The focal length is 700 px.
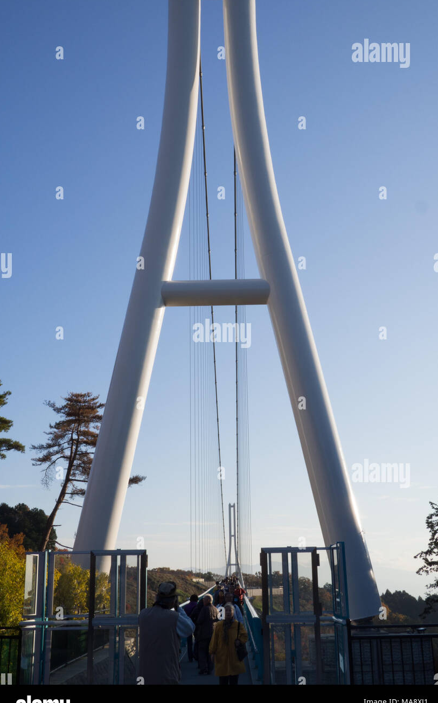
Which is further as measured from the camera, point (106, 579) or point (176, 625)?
point (106, 579)

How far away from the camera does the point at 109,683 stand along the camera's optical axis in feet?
22.6

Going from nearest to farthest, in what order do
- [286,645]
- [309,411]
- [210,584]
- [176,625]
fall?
[176,625]
[286,645]
[309,411]
[210,584]

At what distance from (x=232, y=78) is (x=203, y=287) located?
4.12 metres

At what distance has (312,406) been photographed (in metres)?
10.5

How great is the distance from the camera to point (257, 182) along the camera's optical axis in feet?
39.4

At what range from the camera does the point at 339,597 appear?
22.1 feet

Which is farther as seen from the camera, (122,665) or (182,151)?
(182,151)

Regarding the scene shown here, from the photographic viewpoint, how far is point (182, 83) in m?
12.6

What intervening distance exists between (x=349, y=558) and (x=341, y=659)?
10.6 ft

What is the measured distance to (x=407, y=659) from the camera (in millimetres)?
7178

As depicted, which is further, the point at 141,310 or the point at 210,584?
the point at 210,584

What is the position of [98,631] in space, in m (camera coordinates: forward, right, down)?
(8.99, -1.54, 3.58)

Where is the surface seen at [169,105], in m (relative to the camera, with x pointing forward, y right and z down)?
(12.43, -0.86, -4.33)

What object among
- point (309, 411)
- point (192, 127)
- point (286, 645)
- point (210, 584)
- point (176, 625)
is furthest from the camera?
point (210, 584)

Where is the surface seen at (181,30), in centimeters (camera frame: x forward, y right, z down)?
(1277, -67, -579)

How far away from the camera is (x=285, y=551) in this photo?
21.6ft

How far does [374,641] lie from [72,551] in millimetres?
3318

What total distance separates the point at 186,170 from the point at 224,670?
326 inches

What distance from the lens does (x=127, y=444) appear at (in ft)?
33.6

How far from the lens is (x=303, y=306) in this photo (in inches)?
441

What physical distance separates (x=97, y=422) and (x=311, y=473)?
17.7m

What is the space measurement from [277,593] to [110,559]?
285cm
